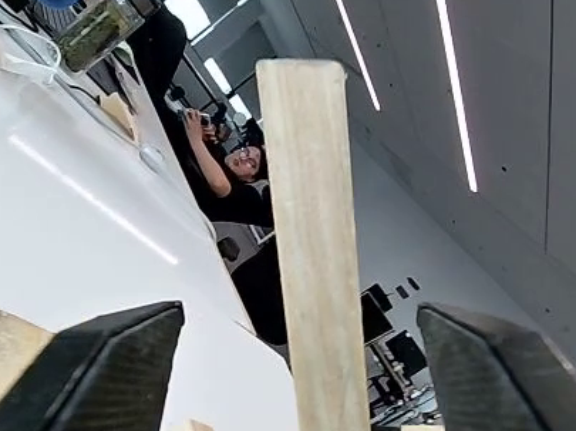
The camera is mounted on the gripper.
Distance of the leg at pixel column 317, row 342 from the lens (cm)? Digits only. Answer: 10.2
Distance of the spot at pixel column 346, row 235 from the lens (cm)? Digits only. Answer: 10.4
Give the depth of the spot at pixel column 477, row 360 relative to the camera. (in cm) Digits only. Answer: 6.7
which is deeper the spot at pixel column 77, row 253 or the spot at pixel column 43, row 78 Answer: spot at pixel column 43, row 78
